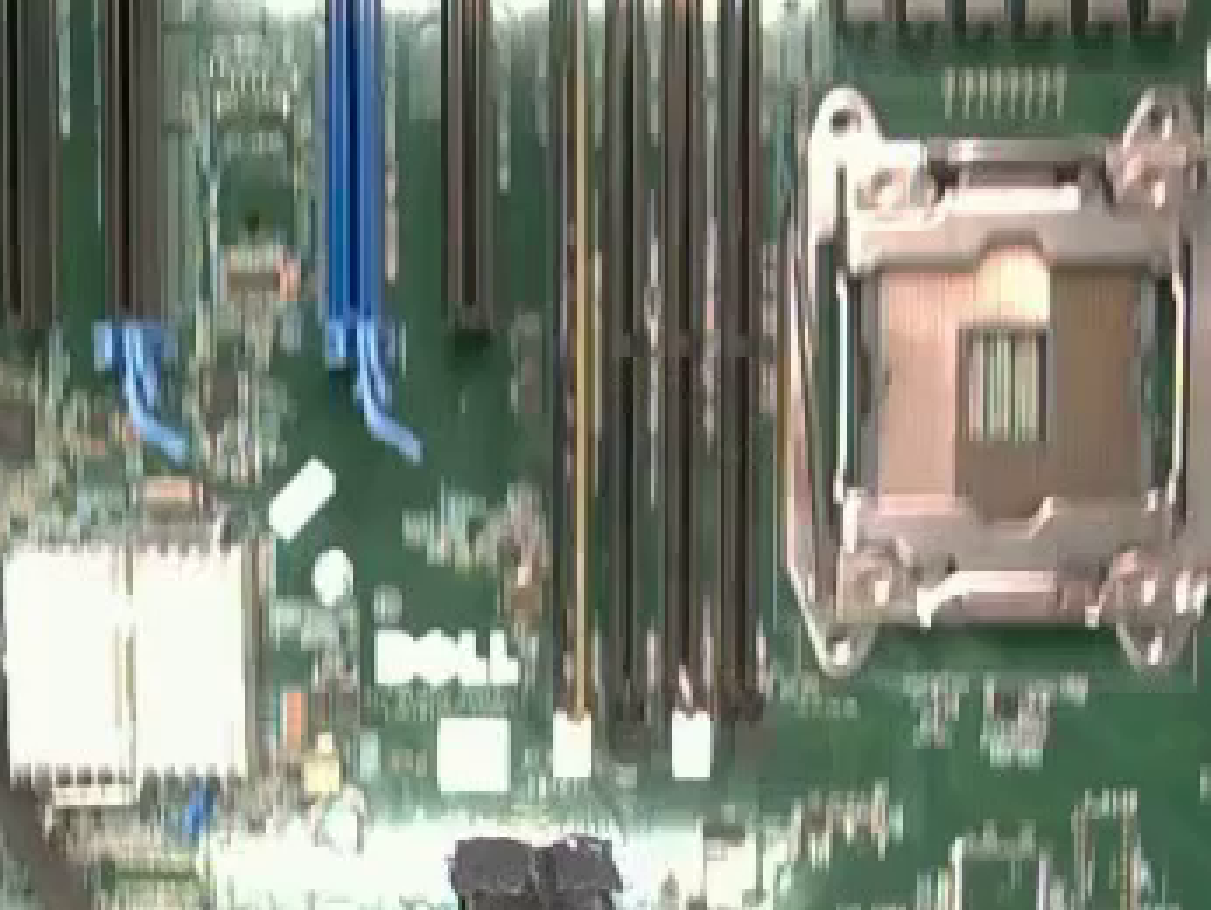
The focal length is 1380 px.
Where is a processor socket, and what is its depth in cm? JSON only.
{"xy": [1006, 299], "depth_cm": 24.7}
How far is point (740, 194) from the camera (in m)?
0.248
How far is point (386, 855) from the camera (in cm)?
25.7
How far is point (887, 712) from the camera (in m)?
0.249
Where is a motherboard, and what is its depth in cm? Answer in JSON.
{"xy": [677, 327], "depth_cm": 25.0}
